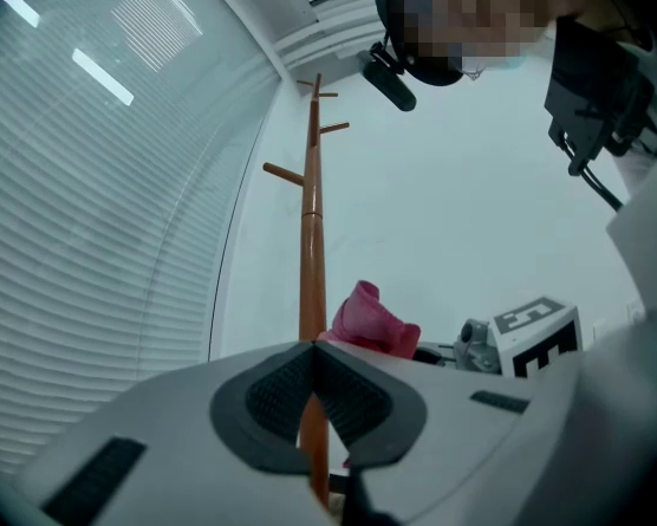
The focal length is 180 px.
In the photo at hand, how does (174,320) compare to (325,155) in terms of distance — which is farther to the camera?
(325,155)

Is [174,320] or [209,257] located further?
[209,257]

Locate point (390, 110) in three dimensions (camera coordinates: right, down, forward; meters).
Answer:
(0.314, -0.725, 0.679)

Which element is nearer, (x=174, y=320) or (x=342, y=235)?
(x=174, y=320)

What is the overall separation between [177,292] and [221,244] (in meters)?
0.181

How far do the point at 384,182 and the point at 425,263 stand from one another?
0.315 meters

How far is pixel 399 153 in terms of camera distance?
0.605 metres

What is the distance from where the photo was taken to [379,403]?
59 mm

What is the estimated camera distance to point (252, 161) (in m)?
0.567

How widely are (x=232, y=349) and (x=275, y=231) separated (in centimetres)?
39.5

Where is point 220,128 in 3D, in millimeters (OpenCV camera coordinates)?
(-370, -475, 463)

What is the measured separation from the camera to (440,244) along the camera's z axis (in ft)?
1.598

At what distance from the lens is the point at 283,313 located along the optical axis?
547 millimetres

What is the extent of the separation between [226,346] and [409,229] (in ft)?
2.043

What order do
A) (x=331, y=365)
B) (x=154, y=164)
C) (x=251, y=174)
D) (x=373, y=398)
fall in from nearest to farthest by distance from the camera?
(x=373, y=398) < (x=331, y=365) < (x=154, y=164) < (x=251, y=174)

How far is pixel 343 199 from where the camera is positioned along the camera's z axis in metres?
0.630

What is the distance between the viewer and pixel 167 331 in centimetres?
29.3

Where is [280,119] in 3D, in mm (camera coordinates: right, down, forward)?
(-224, -710, 713)

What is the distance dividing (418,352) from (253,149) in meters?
0.791

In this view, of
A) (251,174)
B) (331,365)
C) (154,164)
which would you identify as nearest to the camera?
(331,365)

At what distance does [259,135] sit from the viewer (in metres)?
0.623

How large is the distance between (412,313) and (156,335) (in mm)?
624

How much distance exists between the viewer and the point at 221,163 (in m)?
0.474
